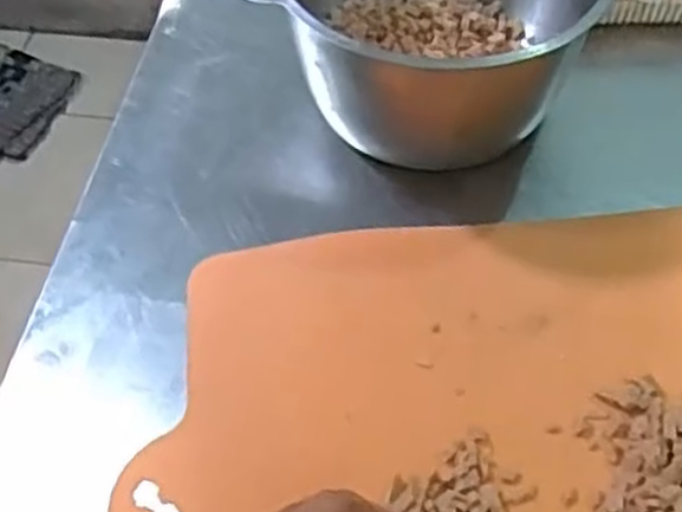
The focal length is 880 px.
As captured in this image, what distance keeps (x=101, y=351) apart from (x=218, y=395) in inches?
2.39

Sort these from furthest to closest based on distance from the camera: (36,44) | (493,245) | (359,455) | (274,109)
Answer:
(36,44) → (274,109) → (493,245) → (359,455)

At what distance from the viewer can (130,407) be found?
0.40 meters

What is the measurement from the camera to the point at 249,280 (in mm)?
418

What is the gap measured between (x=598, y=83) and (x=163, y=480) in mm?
332

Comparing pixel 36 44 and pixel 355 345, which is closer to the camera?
pixel 355 345

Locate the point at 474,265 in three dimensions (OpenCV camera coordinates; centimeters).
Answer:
(6.5, 0.5, 42.8)

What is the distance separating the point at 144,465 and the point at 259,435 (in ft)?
0.16

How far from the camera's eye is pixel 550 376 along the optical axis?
398 mm

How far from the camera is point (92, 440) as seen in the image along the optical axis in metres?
0.39

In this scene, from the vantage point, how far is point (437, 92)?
41.3 cm

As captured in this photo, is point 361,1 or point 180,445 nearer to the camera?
point 180,445

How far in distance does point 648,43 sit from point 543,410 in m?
0.27

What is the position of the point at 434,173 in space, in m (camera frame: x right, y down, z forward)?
(0.050, -0.045, 0.471)

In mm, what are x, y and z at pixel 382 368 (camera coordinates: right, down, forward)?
(19, 50, 399)

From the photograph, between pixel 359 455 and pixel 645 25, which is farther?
pixel 645 25

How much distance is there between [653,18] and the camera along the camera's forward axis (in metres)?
0.52

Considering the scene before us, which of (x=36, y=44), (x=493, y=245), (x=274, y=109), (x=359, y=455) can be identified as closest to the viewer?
(x=359, y=455)

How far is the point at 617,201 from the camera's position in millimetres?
460

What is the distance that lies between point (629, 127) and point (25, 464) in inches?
13.99

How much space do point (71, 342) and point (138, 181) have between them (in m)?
0.10

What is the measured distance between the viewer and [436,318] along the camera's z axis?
16.18 inches

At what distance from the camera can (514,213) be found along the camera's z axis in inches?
17.88
